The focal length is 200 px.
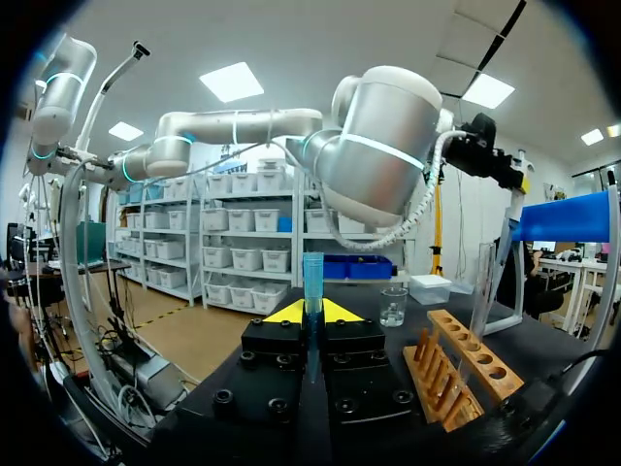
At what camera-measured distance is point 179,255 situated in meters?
2.508

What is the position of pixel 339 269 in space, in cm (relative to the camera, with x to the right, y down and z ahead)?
(22.7, 38.6, 185.9)

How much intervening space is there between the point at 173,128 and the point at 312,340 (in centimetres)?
60.3

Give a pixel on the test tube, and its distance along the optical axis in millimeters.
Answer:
[312,277], 106 millimeters

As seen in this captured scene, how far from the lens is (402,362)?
0.266 meters

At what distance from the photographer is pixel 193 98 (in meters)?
1.946

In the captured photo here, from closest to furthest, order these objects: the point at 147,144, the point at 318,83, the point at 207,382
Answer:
the point at 207,382 < the point at 318,83 < the point at 147,144

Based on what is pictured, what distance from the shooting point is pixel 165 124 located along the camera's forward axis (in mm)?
409

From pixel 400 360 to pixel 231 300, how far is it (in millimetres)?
2229

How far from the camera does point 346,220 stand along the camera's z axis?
76.08 inches

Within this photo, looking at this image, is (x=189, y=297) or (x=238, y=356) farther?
(x=189, y=297)

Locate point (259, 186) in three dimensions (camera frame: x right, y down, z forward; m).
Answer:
(-0.594, -0.439, 2.135)

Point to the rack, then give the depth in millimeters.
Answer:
[456,364], 219 millimeters

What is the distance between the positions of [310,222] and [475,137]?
1.823 meters

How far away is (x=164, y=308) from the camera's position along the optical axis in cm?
188.0

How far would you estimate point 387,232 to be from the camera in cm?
186.5

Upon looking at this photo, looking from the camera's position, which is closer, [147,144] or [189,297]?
[189,297]

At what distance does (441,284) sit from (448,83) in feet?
7.702

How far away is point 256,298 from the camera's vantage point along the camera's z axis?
2.000 m
